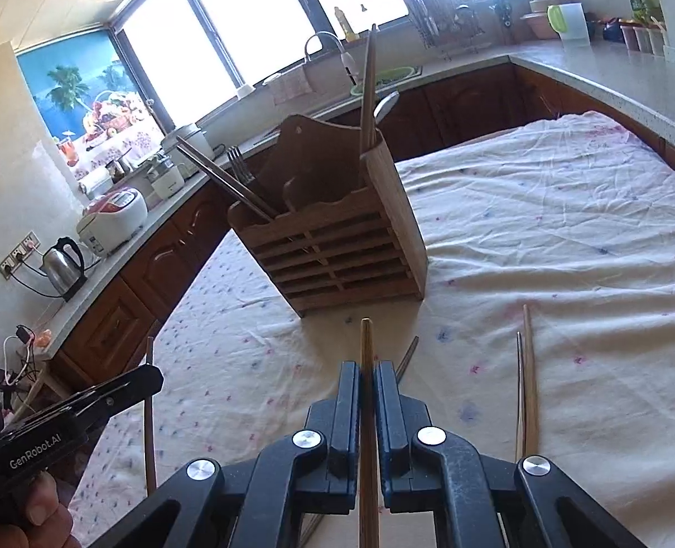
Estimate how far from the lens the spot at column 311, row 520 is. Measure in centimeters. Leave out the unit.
18.4
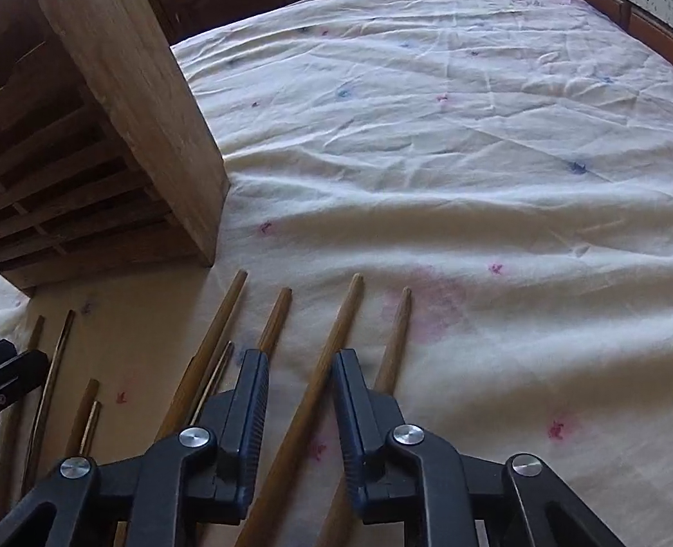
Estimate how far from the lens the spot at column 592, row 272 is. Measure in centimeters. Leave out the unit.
12.4
